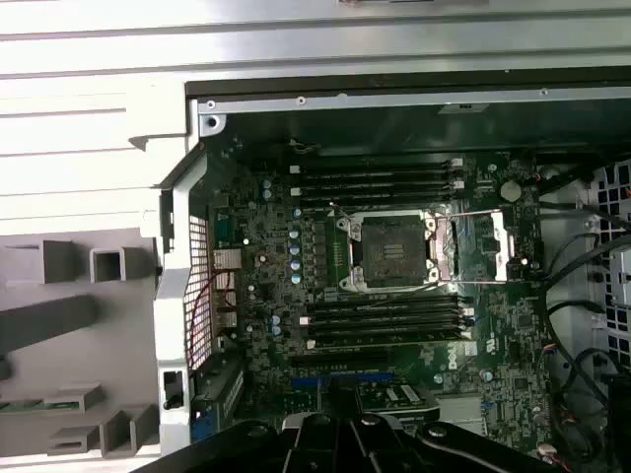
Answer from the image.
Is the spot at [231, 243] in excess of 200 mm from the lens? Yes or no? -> yes
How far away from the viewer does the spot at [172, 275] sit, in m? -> roughly 0.220 m
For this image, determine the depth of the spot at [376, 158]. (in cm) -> roughly 36.5 cm
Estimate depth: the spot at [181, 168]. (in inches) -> roughly 8.7 in
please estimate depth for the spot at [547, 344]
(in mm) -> roughly 364 mm
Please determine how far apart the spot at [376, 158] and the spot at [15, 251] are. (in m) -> roughly 0.355 m
